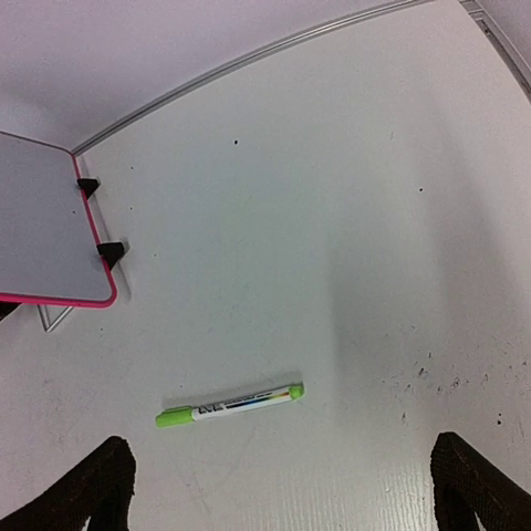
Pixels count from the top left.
**Question:** To grab the green cap at pixel [181, 415], do I steer left or right?
**Answer:** left

**Question:** What's the distance to the green cap at pixel [181, 415] from the camera position, in cm?
**Answer:** 30.7 cm

